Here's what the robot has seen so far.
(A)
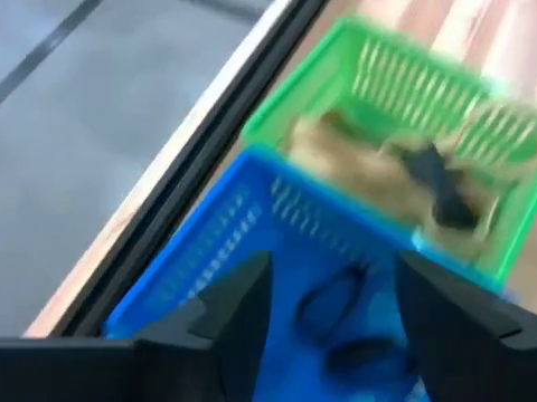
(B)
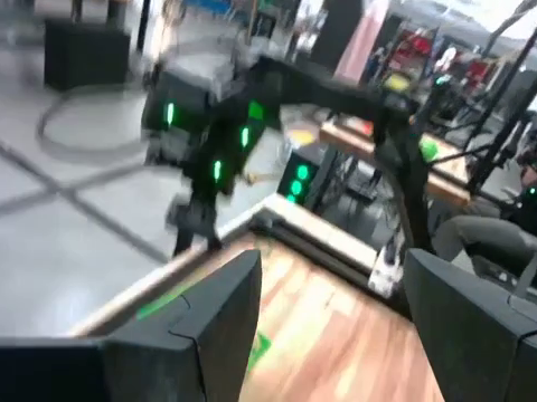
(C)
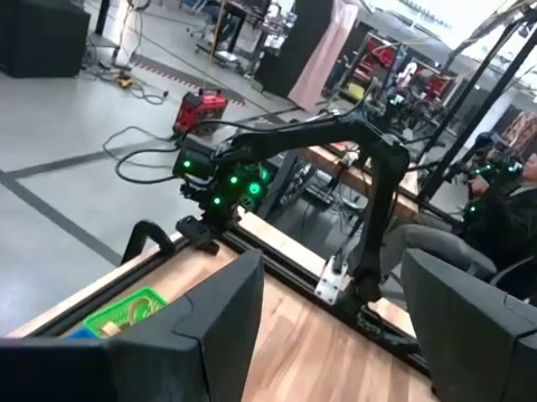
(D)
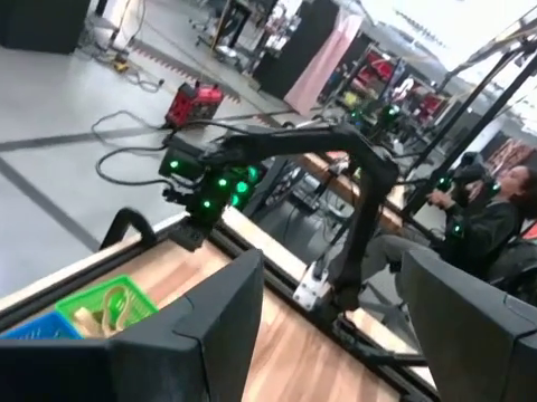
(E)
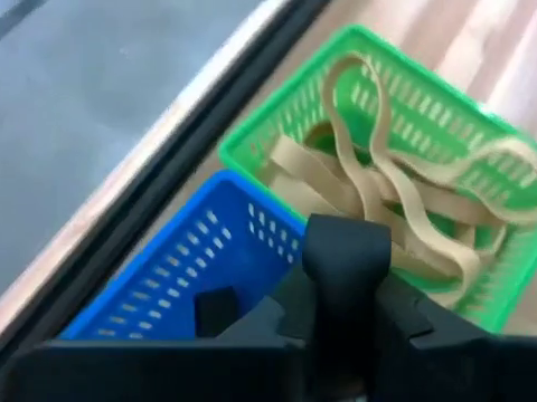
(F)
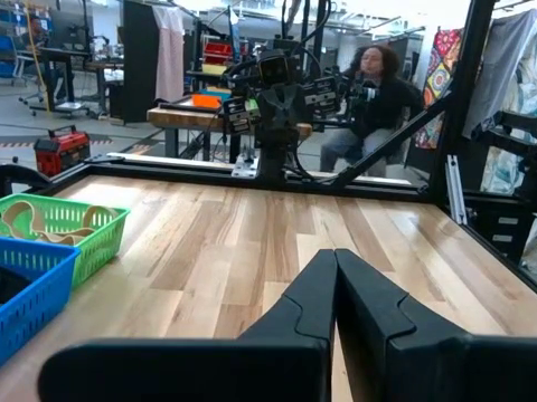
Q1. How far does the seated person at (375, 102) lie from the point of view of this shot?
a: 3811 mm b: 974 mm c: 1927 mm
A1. c: 1927 mm

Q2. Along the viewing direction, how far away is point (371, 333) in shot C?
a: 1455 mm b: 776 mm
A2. b: 776 mm

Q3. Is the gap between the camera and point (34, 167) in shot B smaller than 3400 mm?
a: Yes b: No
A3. a: Yes

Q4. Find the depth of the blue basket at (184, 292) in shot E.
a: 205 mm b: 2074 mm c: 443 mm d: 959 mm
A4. a: 205 mm

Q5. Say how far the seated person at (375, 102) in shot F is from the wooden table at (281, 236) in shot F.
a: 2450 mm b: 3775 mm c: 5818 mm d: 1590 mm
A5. d: 1590 mm

